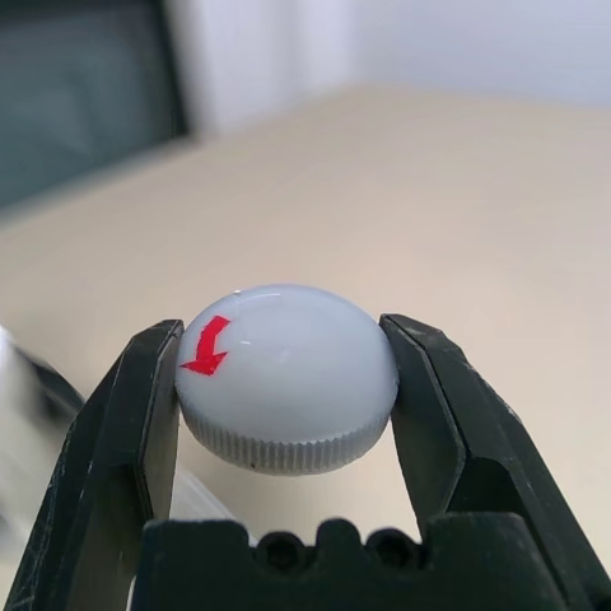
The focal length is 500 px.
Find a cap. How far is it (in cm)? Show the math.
Pixel: (285, 376)
Endpoints: (176, 379), (397, 379)
Size in the image = 397 − 176 = 221 px
True size ≈ 4.8 cm
Depth = focal length × true size / size in the image = 500 × 4.8 / 221 = 10.9 cm
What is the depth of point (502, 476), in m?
0.076
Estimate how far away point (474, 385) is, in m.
0.094
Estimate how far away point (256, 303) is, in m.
0.124
